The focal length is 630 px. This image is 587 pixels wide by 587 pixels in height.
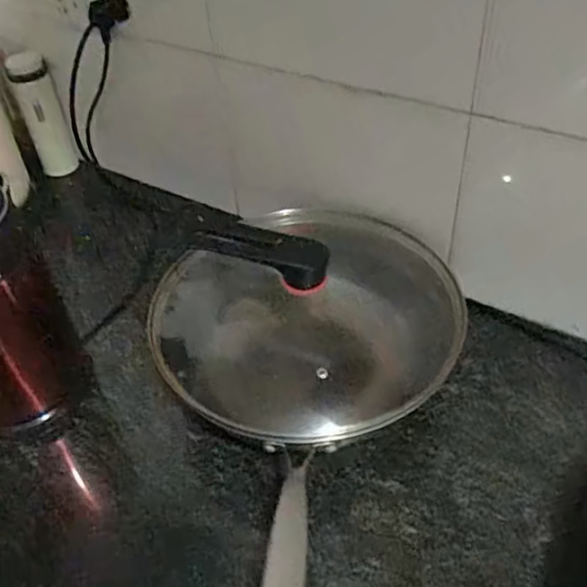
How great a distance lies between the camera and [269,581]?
0.45 meters

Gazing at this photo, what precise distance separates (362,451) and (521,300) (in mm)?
295

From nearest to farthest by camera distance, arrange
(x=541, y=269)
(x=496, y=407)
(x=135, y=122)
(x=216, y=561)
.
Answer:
(x=216, y=561) < (x=496, y=407) < (x=541, y=269) < (x=135, y=122)

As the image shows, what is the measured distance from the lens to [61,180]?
1.18 m

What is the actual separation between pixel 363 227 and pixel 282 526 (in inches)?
16.76

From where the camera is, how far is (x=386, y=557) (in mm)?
582

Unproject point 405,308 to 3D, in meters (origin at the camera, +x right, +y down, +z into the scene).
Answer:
(0.143, 0.019, 0.800)

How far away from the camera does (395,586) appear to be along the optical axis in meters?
0.56

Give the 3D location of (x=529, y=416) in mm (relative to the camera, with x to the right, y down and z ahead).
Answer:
(255, 133, 678)

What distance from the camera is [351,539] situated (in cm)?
59.1

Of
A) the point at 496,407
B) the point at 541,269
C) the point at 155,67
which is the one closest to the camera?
the point at 496,407

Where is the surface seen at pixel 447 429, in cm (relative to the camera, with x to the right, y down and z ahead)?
(16.5, 14.5, 67.4)

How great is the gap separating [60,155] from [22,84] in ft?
0.48

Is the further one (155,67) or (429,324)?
(155,67)

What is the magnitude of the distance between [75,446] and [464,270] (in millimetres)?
525

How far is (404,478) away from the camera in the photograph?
0.63 m

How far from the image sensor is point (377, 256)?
31.60 inches

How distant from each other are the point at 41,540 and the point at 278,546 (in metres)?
0.41

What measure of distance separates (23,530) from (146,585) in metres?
0.23

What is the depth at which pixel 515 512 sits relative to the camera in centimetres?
60.2

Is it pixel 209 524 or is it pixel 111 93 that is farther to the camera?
pixel 111 93

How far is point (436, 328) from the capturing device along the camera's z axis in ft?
2.59

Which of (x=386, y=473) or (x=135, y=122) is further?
(x=135, y=122)
